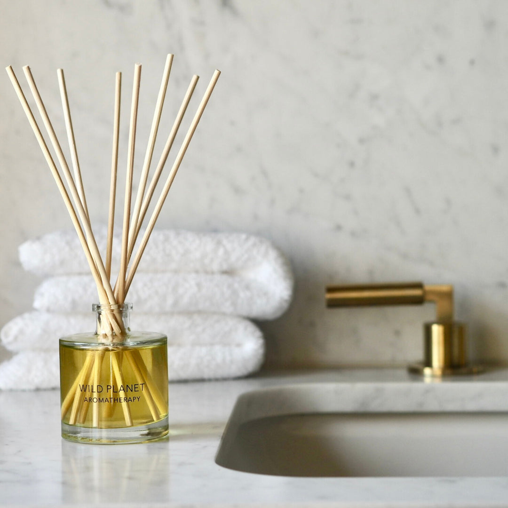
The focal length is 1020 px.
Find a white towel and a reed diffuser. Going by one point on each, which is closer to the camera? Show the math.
White towel: at (163, 254), depth ~ 84.7 cm
Reed diffuser: at (113, 353), depth ~ 63.6 cm
Compare the depths: 63.6 < 84.7
Closer to the camera: reed diffuser
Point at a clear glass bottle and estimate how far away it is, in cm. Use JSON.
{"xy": [114, 381], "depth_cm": 63.4}
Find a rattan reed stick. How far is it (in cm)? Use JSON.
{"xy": [59, 183], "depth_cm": 63.7}
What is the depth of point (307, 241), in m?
0.908
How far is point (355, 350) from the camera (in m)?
0.911
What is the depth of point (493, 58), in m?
0.899
